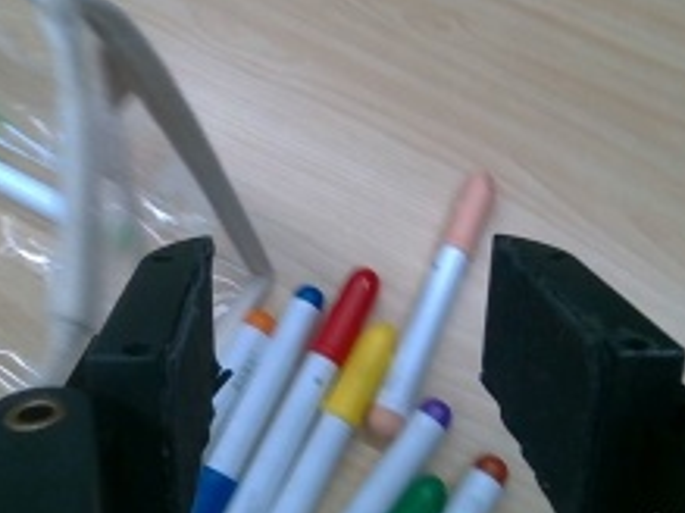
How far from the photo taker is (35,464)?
0.198ft

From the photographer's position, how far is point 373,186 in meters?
0.345

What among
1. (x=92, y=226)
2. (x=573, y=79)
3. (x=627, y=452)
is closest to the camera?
(x=627, y=452)

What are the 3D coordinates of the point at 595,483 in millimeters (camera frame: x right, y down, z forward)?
(28, 25, 78)

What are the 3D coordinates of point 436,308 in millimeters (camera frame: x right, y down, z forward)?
(41, 23, 305)

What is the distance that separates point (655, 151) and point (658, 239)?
0.168 feet

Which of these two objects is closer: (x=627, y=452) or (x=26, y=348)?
(x=627, y=452)

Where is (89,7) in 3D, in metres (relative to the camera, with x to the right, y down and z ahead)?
(-0.052, -0.051, 0.135)

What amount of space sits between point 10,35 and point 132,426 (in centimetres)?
37.8

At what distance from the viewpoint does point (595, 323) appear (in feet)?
0.258

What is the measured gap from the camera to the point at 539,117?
36.6cm

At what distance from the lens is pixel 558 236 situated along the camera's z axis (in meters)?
0.337

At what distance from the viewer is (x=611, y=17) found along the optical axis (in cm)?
39.8

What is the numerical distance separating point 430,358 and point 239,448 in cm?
9.0

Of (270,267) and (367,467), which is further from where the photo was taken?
(270,267)

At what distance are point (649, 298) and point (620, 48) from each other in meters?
0.151

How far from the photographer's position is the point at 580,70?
38.1cm

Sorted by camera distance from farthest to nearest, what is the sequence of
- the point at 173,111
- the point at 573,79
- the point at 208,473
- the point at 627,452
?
the point at 573,79, the point at 208,473, the point at 173,111, the point at 627,452

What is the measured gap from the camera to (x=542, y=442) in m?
0.087

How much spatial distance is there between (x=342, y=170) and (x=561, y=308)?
0.271 meters

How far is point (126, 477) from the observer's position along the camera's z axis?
0.074m

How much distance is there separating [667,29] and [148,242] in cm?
31.2

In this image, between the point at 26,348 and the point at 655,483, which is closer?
the point at 655,483
